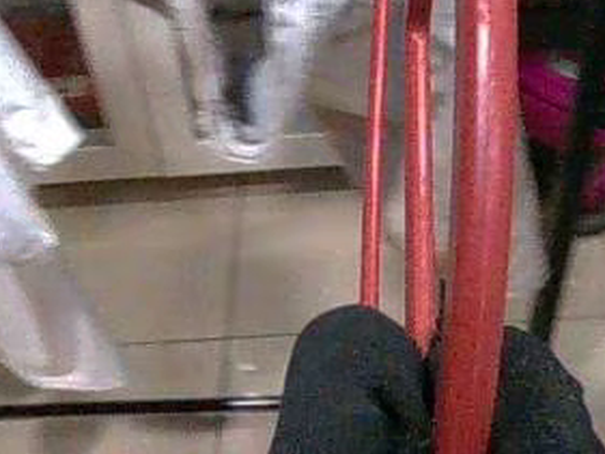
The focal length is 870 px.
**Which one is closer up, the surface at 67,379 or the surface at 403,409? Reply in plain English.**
Weighing the surface at 67,379 against the surface at 403,409 for camera distance, the nearer is the surface at 403,409.

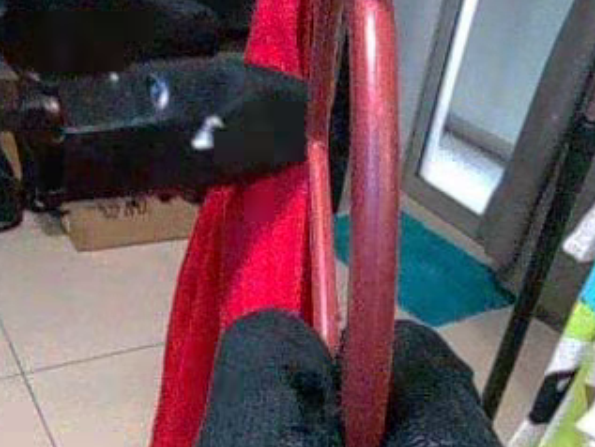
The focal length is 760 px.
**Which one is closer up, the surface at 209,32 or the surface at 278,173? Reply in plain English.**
Weighing the surface at 209,32 against the surface at 278,173 for camera distance, the nearer is the surface at 278,173.

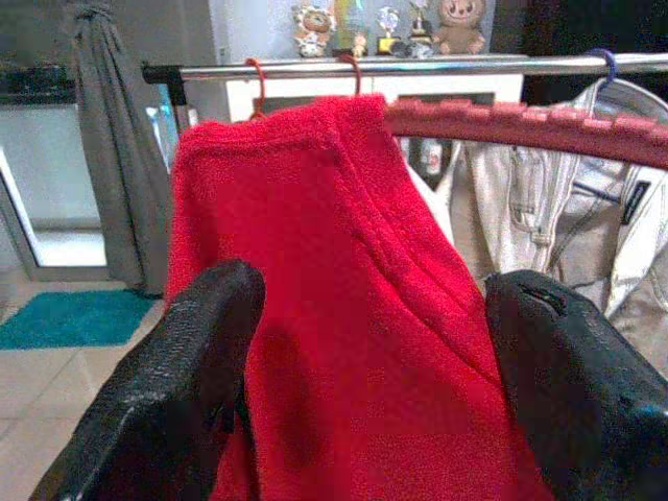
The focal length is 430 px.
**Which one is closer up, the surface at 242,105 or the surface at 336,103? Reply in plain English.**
Weighing the surface at 242,105 against the surface at 336,103 for camera distance, the nearer is the surface at 336,103.

